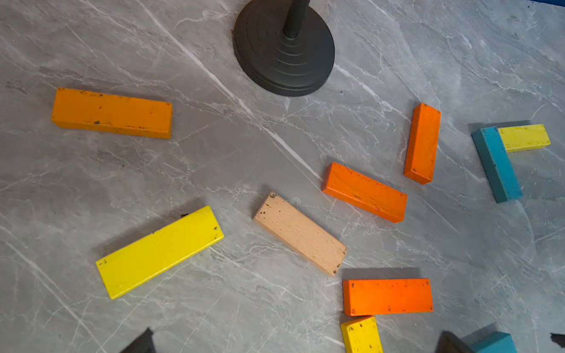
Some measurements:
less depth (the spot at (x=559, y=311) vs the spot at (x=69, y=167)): The spot at (x=69, y=167)
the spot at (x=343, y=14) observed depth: 369 mm
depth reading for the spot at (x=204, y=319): 234 mm
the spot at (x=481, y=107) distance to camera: 383 mm
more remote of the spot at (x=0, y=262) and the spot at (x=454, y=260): The spot at (x=454, y=260)
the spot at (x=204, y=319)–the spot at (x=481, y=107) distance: 419 mm
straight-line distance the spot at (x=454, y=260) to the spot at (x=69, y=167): 381 mm
